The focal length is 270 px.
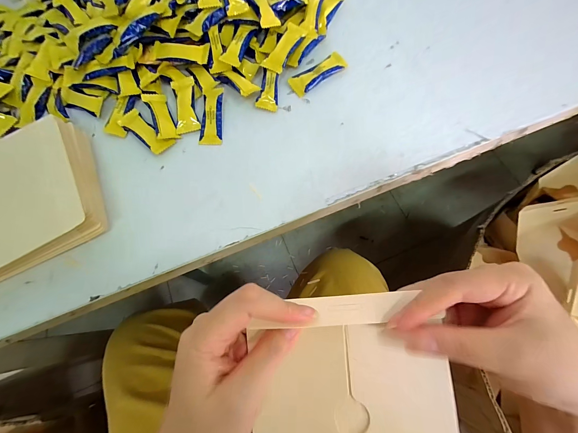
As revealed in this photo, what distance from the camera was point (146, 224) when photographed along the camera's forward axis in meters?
0.26

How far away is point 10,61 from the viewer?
12.95 inches

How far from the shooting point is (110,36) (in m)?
0.29

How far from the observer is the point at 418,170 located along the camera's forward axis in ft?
0.87

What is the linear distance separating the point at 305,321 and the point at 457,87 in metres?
0.31

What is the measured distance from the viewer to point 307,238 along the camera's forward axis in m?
0.99

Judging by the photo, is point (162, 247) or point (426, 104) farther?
point (426, 104)

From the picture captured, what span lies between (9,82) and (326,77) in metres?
0.39

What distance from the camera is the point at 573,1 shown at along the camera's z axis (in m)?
0.34

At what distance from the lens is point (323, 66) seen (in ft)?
1.01

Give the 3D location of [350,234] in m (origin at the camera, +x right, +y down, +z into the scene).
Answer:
(0.228, 0.068, 0.988)

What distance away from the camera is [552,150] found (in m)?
1.05

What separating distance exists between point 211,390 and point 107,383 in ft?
1.46

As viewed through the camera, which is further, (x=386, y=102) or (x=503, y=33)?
(x=503, y=33)

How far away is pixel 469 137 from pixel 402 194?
786mm

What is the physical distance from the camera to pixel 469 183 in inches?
40.92

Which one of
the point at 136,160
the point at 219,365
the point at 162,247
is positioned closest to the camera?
the point at 219,365

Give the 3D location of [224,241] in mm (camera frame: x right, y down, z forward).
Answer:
(-61, 23, 250)

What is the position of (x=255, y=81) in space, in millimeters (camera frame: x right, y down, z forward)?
(-39, -157, 310)

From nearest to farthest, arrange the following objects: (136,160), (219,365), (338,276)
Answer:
(219,365)
(136,160)
(338,276)

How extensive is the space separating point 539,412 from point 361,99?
30.4 cm

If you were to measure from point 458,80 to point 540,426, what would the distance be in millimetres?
323

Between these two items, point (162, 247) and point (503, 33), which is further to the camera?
point (503, 33)
